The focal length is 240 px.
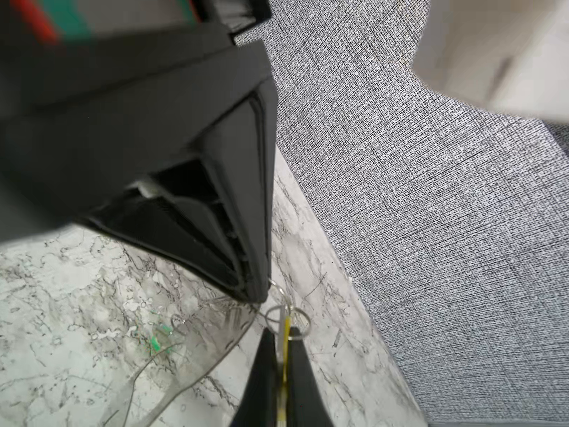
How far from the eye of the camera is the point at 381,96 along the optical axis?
20.45 inches

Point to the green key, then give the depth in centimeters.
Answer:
(155, 343), 26.1 centimeters

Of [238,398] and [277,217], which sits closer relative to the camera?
[238,398]

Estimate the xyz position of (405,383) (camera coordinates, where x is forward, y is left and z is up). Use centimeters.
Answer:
(56.8, -28.2, -36.8)

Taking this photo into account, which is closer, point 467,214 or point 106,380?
point 106,380

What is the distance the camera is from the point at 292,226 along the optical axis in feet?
1.716

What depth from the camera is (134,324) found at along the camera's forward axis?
0.256 metres

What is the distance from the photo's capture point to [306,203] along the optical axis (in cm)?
60.7

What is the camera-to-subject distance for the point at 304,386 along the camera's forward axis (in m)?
0.066

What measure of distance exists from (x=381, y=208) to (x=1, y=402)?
603 mm

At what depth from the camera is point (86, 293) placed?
0.782 ft

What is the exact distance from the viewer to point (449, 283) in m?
0.520

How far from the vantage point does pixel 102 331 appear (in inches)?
9.29

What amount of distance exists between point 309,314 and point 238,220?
421mm

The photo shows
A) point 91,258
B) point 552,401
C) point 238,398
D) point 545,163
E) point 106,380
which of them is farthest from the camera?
point 552,401

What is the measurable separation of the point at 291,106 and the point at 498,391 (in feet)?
2.486

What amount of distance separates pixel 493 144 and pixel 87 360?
647mm

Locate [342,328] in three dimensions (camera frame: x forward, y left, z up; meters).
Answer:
(0.493, -0.117, -0.217)
